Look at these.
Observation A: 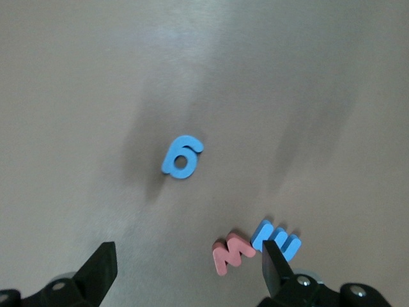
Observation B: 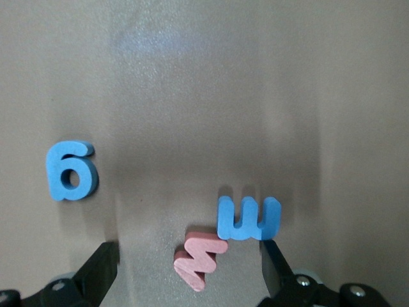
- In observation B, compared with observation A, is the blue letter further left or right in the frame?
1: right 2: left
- 2
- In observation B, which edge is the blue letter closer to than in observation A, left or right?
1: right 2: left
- 2
